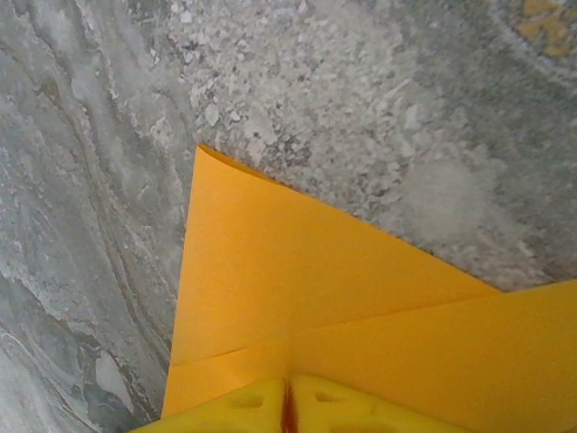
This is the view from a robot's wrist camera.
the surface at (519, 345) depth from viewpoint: 6.1 centimetres
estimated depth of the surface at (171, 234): 10.8 centimetres
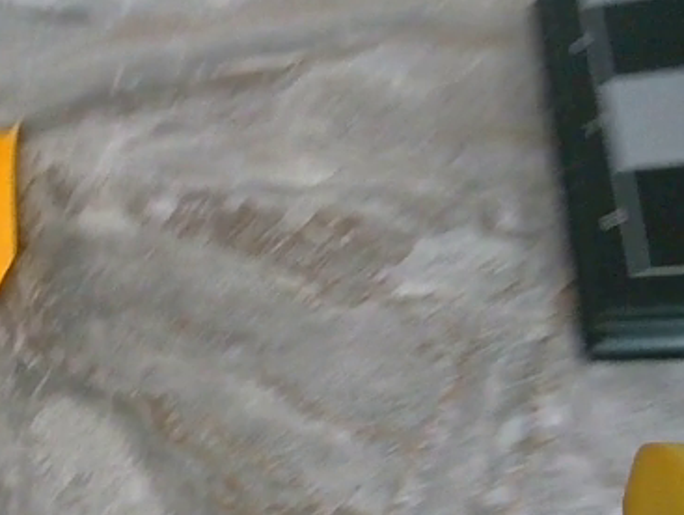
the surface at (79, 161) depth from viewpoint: 38.8 centimetres
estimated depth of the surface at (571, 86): 29.2 centimetres
